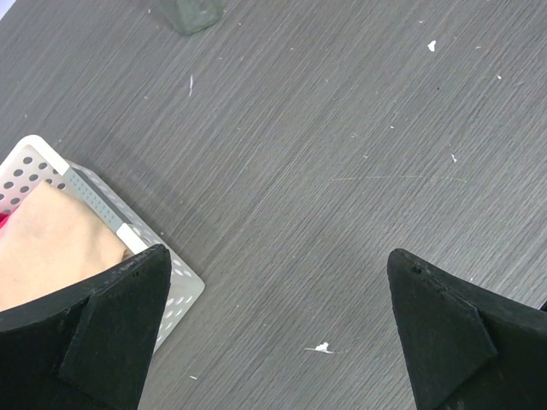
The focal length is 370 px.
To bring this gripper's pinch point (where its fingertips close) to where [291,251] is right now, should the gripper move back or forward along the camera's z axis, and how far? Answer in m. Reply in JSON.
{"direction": "forward", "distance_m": 0.178}

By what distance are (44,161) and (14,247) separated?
0.095 m

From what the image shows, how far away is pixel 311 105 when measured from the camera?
0.349 meters

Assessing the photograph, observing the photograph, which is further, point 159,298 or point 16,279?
point 16,279

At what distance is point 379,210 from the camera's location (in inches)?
12.24

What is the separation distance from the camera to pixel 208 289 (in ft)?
1.131

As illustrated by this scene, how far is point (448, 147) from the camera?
0.994 ft

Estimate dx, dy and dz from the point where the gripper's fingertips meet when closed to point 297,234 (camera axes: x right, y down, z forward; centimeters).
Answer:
(2.0, 0.7, 18.0)

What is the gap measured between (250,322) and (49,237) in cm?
18.6

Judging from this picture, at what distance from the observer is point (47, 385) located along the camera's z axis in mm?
73

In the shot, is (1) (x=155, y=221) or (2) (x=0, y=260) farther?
(1) (x=155, y=221)

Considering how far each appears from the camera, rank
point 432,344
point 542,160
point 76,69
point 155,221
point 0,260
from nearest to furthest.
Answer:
point 432,344, point 542,160, point 0,260, point 155,221, point 76,69

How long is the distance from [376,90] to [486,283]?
18.6 centimetres

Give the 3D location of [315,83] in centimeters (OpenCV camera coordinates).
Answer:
(4.1, -11.6, 35.2)

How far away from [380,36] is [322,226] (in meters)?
0.186

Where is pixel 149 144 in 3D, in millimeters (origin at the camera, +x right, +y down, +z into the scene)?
(-132, -64, 398)

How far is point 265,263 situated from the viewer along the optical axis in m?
0.333

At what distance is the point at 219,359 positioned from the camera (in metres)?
0.329

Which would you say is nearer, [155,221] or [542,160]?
[542,160]

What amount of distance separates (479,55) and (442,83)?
0.039 m

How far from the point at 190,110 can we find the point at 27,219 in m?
0.181

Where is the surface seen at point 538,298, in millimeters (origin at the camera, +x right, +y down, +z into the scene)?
(195, 69, 263)

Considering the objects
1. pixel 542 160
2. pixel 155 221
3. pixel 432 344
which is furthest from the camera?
pixel 155 221

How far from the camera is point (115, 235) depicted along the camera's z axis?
0.312 m

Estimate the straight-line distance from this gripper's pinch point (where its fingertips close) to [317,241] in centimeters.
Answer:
17.7

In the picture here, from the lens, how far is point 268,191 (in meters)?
0.345

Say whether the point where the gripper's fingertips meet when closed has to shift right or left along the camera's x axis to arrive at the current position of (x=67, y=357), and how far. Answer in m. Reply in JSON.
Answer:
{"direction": "left", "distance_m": 0.046}
